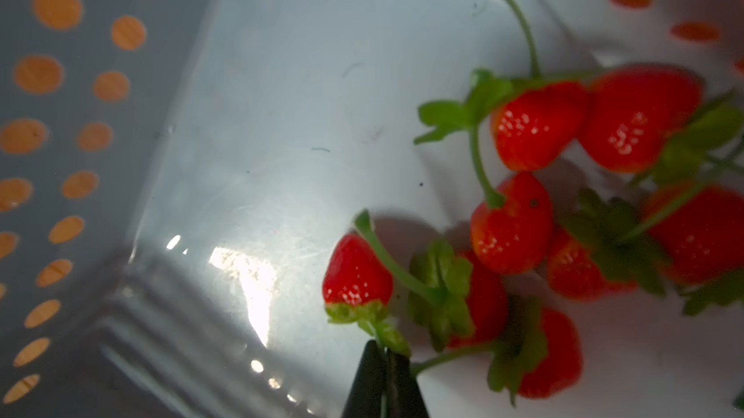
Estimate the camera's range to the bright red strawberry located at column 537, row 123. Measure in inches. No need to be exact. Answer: 3
